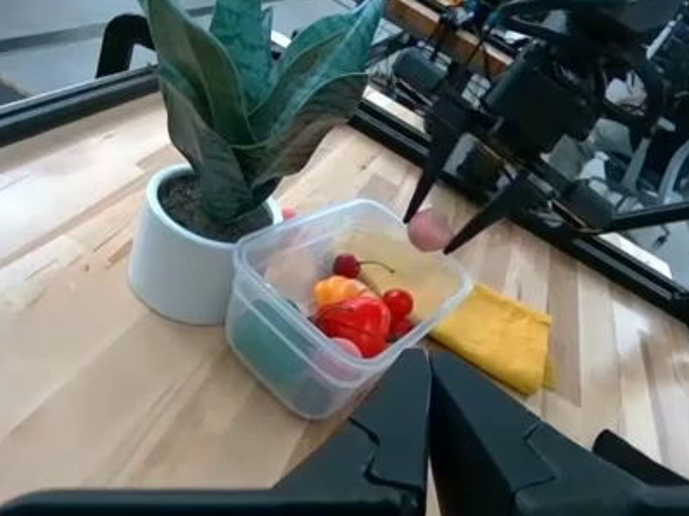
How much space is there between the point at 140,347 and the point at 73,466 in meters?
0.090

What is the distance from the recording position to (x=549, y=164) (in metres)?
0.387

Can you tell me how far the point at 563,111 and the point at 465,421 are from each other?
346mm

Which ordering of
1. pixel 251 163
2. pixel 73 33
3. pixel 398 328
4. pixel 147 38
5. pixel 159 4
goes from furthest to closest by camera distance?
pixel 73 33
pixel 147 38
pixel 398 328
pixel 251 163
pixel 159 4

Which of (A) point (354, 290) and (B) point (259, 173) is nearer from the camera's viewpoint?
(B) point (259, 173)

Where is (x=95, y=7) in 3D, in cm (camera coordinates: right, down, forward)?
(-131.1, -132.6, 311.0)

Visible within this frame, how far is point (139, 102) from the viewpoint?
0.608 meters

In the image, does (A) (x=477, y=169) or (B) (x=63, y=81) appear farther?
(B) (x=63, y=81)

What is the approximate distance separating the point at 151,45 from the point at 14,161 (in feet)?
0.901

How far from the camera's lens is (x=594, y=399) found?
530mm

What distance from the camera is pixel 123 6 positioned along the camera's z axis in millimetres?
3273

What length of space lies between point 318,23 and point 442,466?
0.331 meters

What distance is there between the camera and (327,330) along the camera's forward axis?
396 mm

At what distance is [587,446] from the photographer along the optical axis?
0.474 m

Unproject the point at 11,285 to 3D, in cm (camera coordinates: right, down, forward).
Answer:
(-21.2, 1.8, 37.1)

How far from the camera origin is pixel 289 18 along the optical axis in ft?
11.426

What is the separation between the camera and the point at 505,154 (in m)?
0.392

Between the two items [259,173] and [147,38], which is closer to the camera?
[259,173]

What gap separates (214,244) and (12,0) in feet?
10.175

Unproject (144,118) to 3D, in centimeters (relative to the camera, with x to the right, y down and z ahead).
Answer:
(-20.1, -14.1, 58.8)

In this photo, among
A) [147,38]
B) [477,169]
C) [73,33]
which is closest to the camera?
[147,38]

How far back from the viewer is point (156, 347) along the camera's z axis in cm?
37.8

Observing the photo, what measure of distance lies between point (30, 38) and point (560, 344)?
279.1 centimetres
